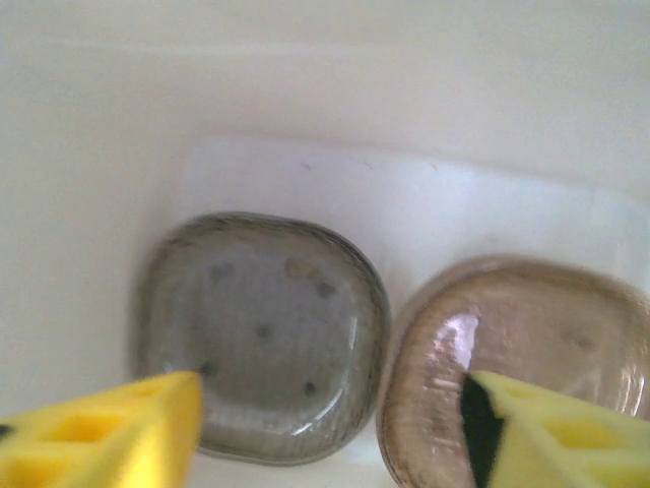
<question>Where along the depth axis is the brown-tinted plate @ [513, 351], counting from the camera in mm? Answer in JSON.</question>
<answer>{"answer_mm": 225}</answer>
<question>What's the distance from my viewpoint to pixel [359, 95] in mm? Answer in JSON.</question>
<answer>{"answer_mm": 229}</answer>
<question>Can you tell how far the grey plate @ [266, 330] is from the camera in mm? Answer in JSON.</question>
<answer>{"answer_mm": 253}</answer>
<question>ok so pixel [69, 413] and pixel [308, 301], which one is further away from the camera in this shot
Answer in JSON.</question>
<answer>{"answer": "pixel [308, 301]"}</answer>
